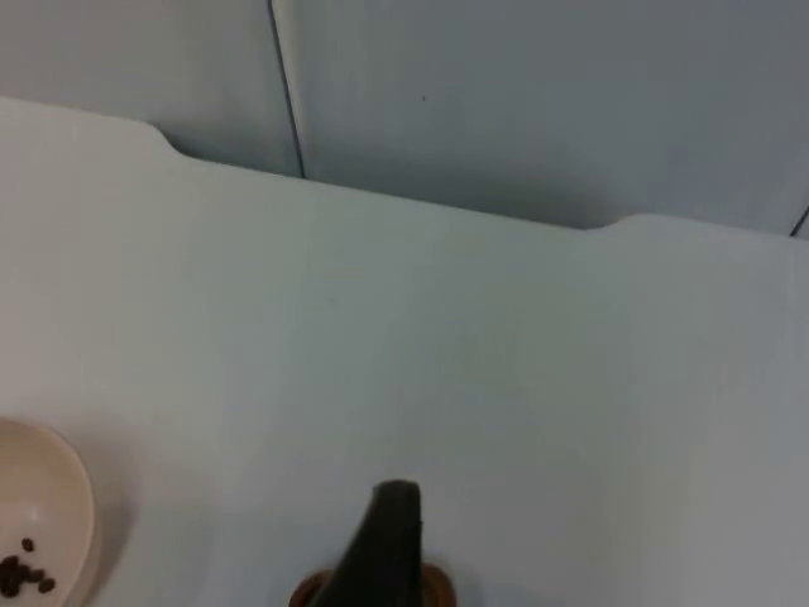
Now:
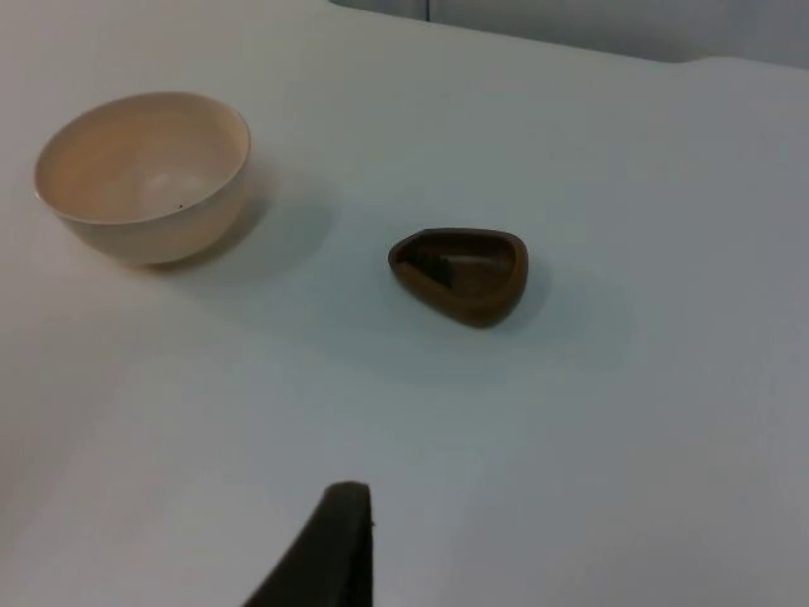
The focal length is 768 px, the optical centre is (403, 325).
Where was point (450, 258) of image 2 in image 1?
out of view
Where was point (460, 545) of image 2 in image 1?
out of view
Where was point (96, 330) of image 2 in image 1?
out of view
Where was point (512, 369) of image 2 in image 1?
out of view
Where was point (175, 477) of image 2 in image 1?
out of view
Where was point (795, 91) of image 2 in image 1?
[742, 297]
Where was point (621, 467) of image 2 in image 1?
out of view
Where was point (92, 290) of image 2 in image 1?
out of view
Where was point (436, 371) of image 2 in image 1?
out of view
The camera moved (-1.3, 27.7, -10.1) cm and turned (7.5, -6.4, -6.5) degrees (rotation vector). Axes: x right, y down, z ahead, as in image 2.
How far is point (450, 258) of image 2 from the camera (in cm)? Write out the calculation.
Same point in image 1: out of view, so can't triangulate
Depth by eye ≈ 52.6 cm
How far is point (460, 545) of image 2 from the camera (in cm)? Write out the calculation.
Same point in image 1: out of view, so can't triangulate
Depth by eye ≈ 40.4 cm
